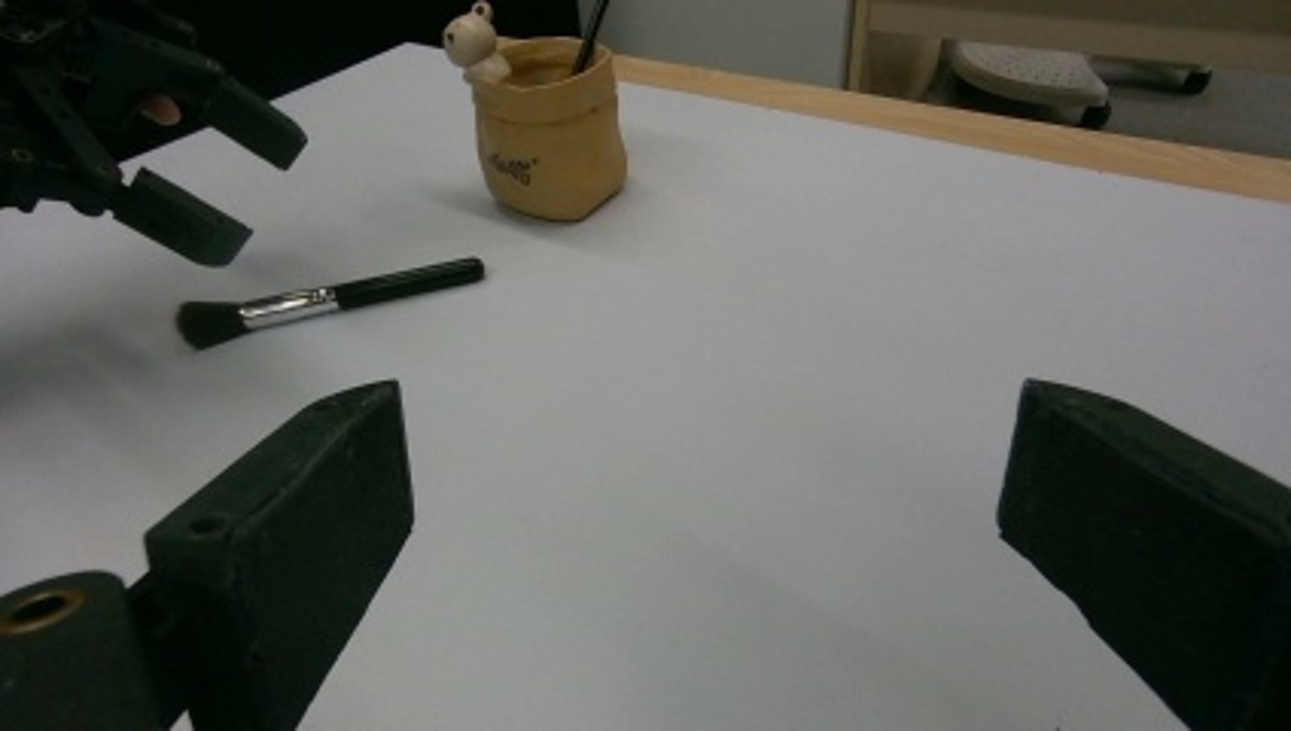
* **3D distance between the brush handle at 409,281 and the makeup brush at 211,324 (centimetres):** 9.4
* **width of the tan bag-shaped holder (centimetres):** 7.3
